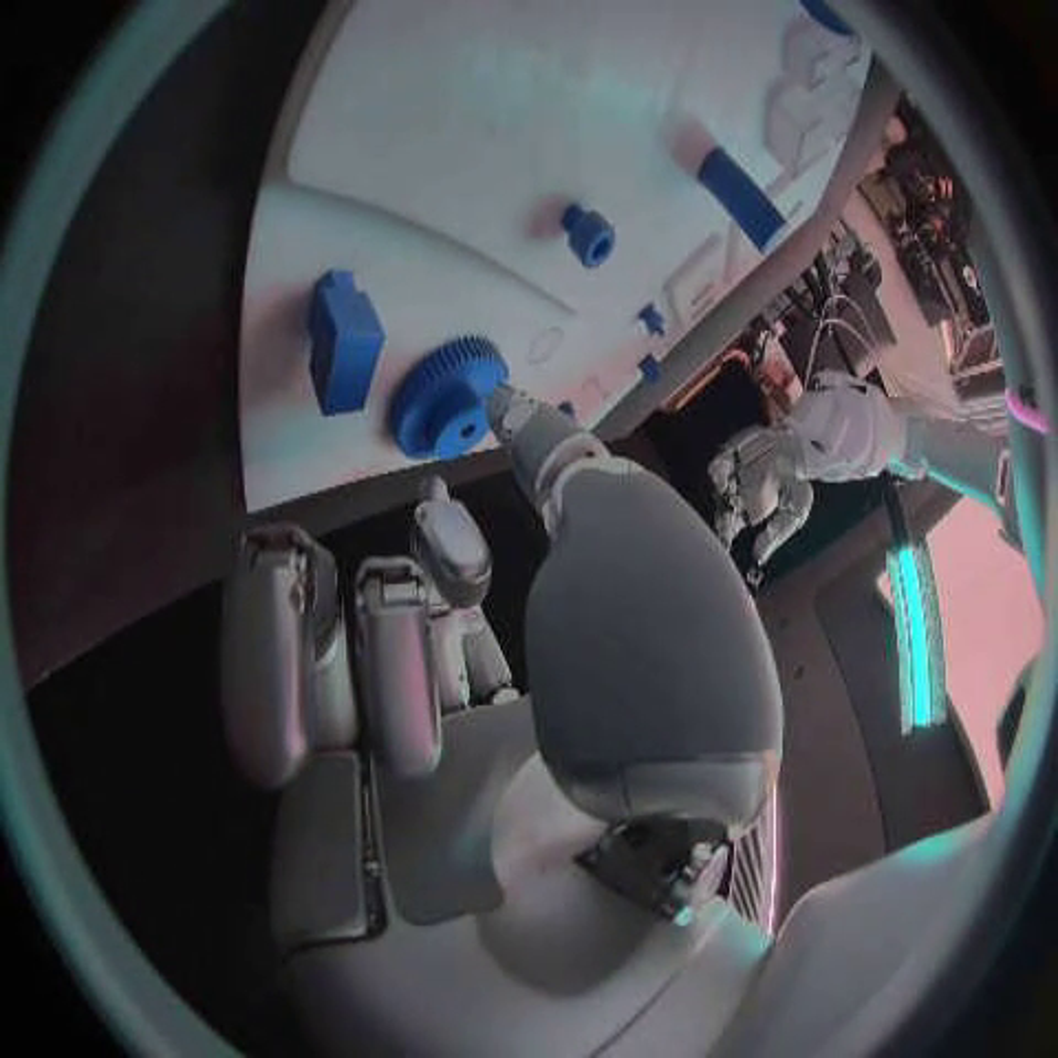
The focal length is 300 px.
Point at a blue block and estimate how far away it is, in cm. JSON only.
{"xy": [342, 340], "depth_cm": 5.4}
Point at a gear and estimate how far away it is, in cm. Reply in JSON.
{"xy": [450, 397], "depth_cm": 11.9}
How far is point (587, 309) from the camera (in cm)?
14.8
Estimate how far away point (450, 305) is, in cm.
9.6
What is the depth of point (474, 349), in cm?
11.6
